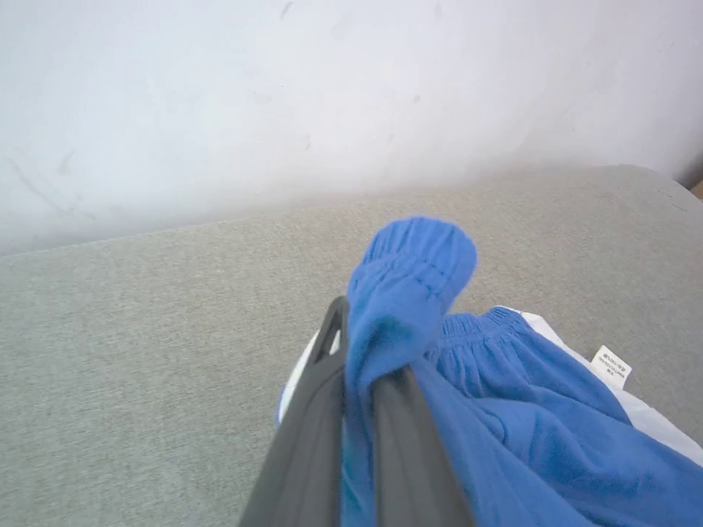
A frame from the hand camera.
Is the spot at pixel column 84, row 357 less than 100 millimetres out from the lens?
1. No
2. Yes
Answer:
1. No
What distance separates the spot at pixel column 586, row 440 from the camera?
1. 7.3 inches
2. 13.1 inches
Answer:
1. 7.3 inches
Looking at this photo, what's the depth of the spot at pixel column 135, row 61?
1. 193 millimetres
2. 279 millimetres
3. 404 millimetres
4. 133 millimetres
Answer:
2. 279 millimetres
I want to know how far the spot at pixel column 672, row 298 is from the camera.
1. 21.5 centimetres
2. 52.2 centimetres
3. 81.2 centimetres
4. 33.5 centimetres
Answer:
4. 33.5 centimetres
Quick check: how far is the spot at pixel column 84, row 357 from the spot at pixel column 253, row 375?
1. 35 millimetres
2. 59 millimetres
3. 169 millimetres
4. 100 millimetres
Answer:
4. 100 millimetres
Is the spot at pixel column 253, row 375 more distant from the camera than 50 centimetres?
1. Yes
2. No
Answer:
2. No
